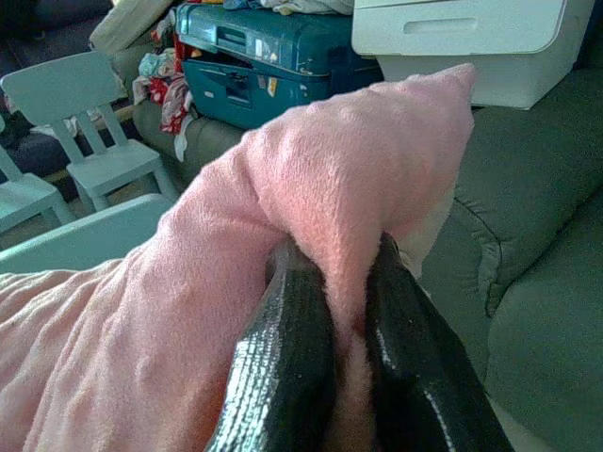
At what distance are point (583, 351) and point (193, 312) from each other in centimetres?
58.2

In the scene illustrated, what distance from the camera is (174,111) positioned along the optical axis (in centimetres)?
115.5

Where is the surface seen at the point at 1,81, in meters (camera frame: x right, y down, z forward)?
(-0.899, -0.419, 1.137)

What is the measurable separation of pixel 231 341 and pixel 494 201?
53.0 cm

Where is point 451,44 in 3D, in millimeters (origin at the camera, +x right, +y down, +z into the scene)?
(238, -286, 615)

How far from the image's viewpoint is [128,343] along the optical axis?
0.092m

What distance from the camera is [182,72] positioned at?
1100 mm

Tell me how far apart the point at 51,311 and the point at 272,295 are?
123mm

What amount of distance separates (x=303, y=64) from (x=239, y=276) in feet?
2.360

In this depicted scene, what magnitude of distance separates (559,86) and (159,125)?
3.599 feet

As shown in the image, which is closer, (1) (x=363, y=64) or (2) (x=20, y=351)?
(2) (x=20, y=351)

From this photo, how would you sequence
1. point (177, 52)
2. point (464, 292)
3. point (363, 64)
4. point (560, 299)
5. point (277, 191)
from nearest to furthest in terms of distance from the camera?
point (277, 191) → point (560, 299) → point (464, 292) → point (363, 64) → point (177, 52)

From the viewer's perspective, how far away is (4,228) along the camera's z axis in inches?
44.11

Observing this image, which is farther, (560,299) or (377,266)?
(560,299)

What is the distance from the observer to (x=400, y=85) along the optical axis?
143 millimetres

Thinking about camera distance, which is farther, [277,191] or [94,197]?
[94,197]

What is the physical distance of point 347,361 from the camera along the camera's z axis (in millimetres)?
65

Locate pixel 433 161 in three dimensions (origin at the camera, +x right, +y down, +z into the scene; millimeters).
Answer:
(37, -17, 109)

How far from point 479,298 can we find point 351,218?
0.616 meters

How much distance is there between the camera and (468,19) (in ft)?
1.936

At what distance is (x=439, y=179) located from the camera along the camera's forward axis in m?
0.113

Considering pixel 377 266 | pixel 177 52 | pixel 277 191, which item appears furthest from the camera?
pixel 177 52

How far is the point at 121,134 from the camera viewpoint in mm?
1390
